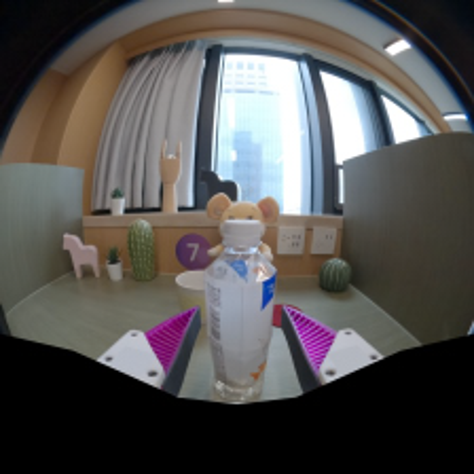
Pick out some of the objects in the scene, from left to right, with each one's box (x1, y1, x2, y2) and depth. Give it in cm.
- gray curtain: [93, 40, 207, 209]; 74.9 cm
- small potted cactus: [106, 248, 123, 281]; 48.8 cm
- small potted cactus: [110, 188, 125, 216]; 55.6 cm
- tall green cactus: [127, 220, 157, 281]; 48.1 cm
- wooden hand model: [159, 140, 182, 214]; 61.7 cm
- purple number disc: [176, 233, 212, 271]; 57.2 cm
- white bowl: [176, 271, 205, 324]; 38.7 cm
- clear plastic bottle: [205, 220, 277, 402]; 13.2 cm
- mouse plush toy: [207, 193, 279, 260]; 49.8 cm

